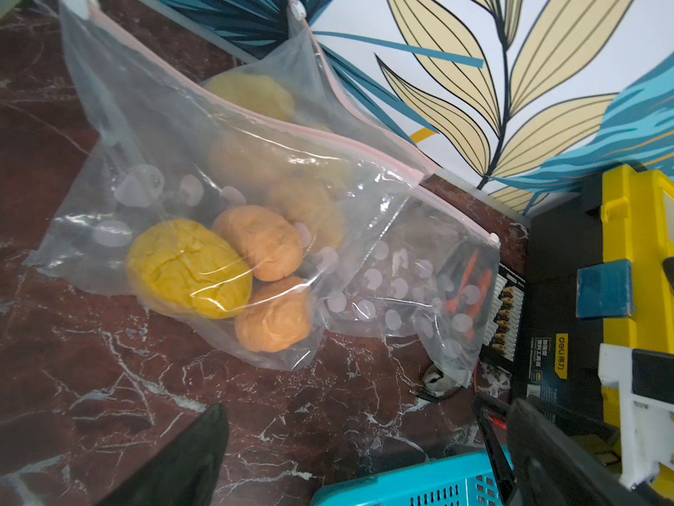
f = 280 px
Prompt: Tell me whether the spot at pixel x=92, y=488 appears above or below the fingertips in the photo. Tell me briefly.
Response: In the photo, the spot at pixel x=92, y=488 is below the fingertips.

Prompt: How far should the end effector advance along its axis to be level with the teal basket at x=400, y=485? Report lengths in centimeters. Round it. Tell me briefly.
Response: About 7 cm along the axis.

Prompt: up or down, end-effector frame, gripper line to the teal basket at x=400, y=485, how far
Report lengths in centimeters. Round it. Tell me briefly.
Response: About 19 cm down.

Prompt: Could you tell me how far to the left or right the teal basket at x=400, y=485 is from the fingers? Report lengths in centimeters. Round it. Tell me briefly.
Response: 3 cm to the right.

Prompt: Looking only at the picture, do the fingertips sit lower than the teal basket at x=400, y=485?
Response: No.

